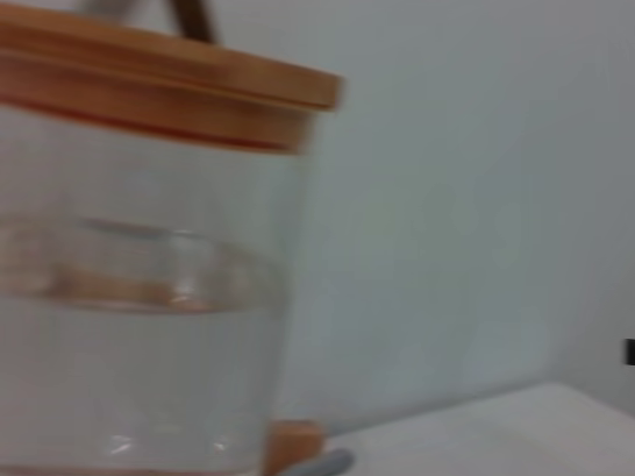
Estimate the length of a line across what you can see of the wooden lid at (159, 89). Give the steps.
Actual size ≈ 3.3 cm
Endpoints: (150, 134), (171, 37)
Size in pixels = sqrt((171 - 150)^2 + (134 - 37)^2) = 99 px
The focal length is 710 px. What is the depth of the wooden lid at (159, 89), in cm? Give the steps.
Depth = focal length * actual size / size in pixels = 710 * 3.3 / 99 = 23.7 cm
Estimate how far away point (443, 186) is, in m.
0.645
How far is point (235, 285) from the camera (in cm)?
26.9
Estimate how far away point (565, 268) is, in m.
0.809
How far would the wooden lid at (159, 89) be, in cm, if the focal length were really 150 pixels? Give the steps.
Depth = focal length * actual size / size in pixels = 150 * 3.3 / 99 = 5.0 cm
